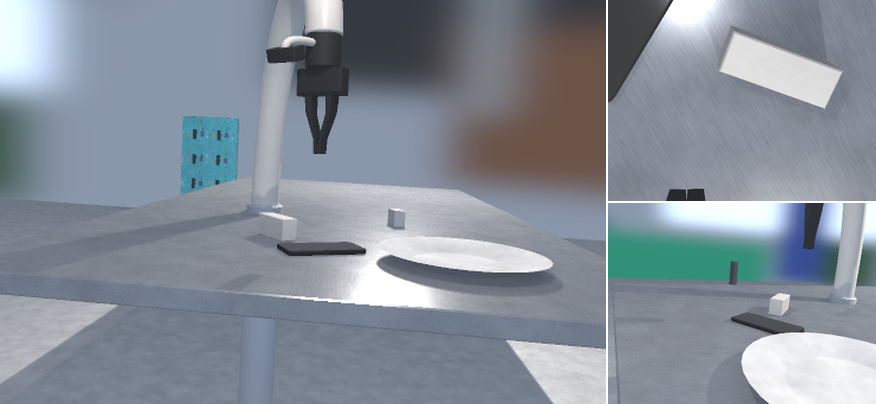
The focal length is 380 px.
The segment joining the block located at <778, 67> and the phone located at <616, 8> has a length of 134 mm.
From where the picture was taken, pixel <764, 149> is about 341 mm away.
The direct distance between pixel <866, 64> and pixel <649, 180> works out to 216 mm.
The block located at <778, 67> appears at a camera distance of 277 mm.
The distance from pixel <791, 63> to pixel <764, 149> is 97 mm.
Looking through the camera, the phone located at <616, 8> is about 286 mm away.
